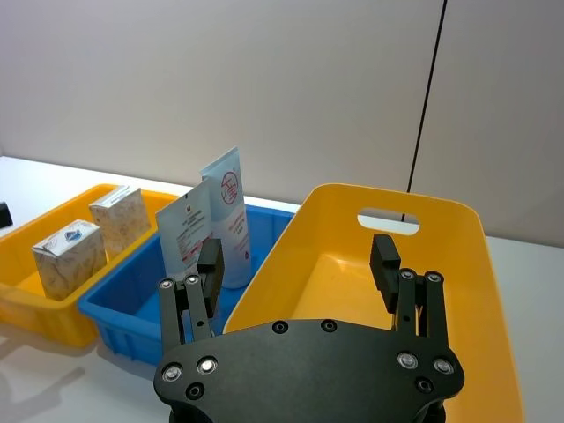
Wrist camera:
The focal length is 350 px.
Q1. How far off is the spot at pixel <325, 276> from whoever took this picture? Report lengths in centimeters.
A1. 48.0cm

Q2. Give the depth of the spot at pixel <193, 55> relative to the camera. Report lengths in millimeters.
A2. 561mm

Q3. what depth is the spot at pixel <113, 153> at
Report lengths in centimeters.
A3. 73.3cm

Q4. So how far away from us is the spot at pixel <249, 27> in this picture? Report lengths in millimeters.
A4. 508mm

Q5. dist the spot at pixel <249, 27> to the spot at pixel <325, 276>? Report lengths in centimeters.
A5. 37.8cm

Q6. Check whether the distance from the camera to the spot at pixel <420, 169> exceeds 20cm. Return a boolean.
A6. true

